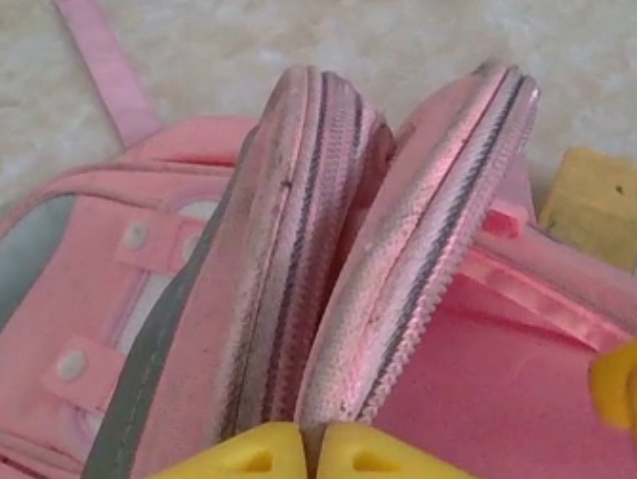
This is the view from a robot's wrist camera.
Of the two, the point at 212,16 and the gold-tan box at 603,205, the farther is the point at 212,16.
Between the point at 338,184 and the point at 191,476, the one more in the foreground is the point at 191,476.
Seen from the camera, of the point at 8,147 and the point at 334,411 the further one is the point at 8,147.
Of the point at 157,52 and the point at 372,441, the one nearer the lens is the point at 372,441.
